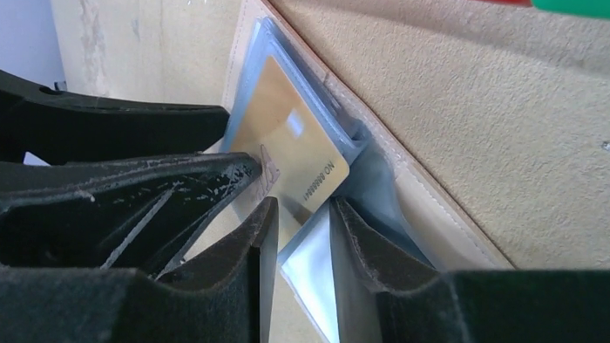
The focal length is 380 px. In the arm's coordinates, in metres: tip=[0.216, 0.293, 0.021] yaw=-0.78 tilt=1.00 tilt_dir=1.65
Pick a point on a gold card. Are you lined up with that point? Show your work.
Gold card: at (281, 136)
Where the gripper would land if it went straight down: (309, 201)
Error right in the picture ≈ -0.019 m
Error up in the picture ≈ 0.023 m
Picture right, in the arm's axes = (cos(yaw), sin(yaw)) = (cos(-0.78), sin(-0.78)) = (0.711, -0.703)
Picture up, in the arm's axes = (-sin(yaw), cos(yaw)) = (0.703, 0.711)
Move = error right × picture right + error up × picture up = -0.019 × (0.711, -0.703) + 0.023 × (0.703, 0.711) = (0.003, 0.030) m
Target = tip + move = (0.216, 0.293) + (0.003, 0.030) = (0.219, 0.323) m
Length of the move = √(0.003² + 0.030²) = 0.030 m
Lined up (within 0.02 m)? 0.030 ≥ 0.02, so no
